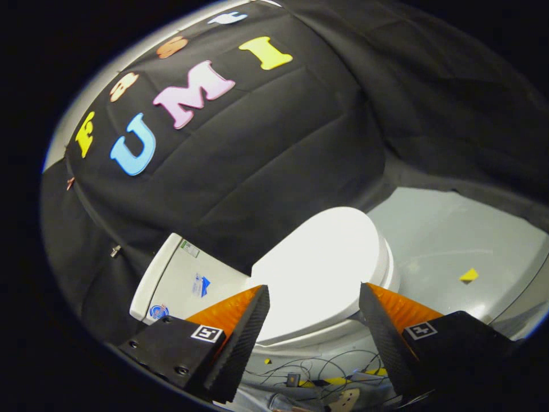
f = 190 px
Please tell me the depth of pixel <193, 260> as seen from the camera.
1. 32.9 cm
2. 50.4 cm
2
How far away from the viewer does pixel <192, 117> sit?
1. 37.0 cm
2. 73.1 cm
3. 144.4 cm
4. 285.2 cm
2
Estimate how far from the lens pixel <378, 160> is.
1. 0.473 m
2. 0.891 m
2
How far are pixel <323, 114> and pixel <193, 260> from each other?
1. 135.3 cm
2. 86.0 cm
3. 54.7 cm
2
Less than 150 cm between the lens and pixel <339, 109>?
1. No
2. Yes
2
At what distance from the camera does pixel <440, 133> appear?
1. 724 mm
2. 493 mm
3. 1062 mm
2
